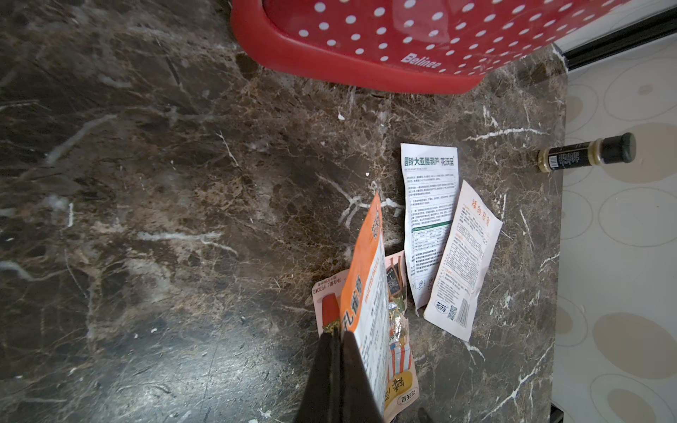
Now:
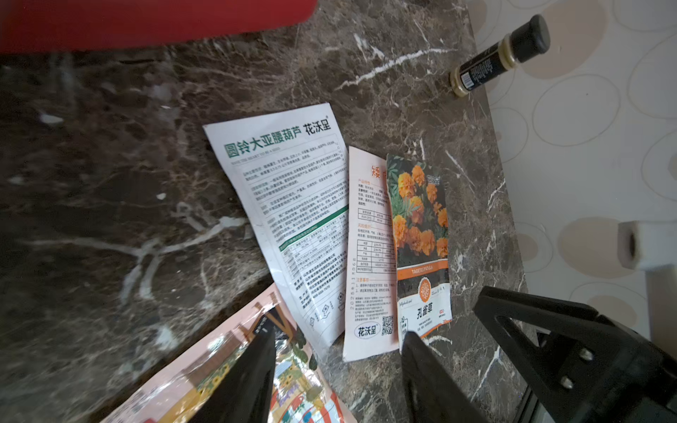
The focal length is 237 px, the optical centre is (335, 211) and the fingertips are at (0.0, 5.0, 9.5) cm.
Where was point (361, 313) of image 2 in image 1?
[441, 292]
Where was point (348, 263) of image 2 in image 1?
[442, 257]
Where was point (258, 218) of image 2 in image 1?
[407, 207]
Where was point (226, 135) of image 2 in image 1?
[405, 151]
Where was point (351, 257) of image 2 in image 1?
[445, 253]
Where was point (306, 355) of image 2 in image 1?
[404, 305]
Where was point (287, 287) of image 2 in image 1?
[408, 257]
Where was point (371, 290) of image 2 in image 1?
[451, 281]
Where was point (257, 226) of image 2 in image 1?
[406, 212]
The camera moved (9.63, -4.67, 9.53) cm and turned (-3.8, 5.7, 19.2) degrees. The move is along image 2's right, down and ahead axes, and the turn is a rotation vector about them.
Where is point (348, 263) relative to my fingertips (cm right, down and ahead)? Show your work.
Same point in image 1: (442, 257)
Lens distortion: small
Without the rotation = (442, 257) rotated by (3.8, -5.7, -19.2) degrees = (421, 208)
Parallax in x = 421 − 348 = 73 px
Pixels from centre = 421 − 335 = 86 px
Depth = (focal length × move right − pixels from centre × move ahead) / parallax = (237 × 9.63 − 86 × 9.53) / 73 = (2282.31 − 819.58) / 73 = 1462.73 / 73 = 20.0 cm
Right of the camera ≈ 1.1 cm
Down from the camera ≈ 4.1 cm
Offset = (right, down, depth) − fingertips = (1.1, 4.1, 20.0) − (0.0, 5.0, 9.5) = (1.1, -0.9, 10.5) cm
Would the fingertips close on that exact spot? no
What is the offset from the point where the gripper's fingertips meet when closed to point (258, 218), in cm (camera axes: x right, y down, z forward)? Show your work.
Same point in image 1: (407, 207)
Lens distortion: small
Without the rotation = (407, 207) rotated by (3.8, -5.7, -19.2) degrees = (375, 173)
Parallax in x = 375 − 258 = 117 px
Pixels from centre = 375 − 335 = 40 px
Depth = (focal length × move right − pixels from centre × move ahead) / parallax = (237 × 9.63 − 40 × 9.53) / 117 = (2282.31 − 381.2) / 117 = 1901.11 / 117 = 16.2 cm
Right of the camera = (x − centre x) × depth / focal length = (258 − 335) × 16.2 / 237 = -5.3 cm
Down from the camera = (y − centre y) × depth / focal length = (218 − 211) × 16.2 / 237 = 0.5 cm
Offset = (right, down, depth) − fingertips = (-5.3, 0.5, 16.2) − (0.0, 5.0, 9.5) = (-5.3, -4.5, 6.7) cm
Would the fingertips close on that exact spot? no
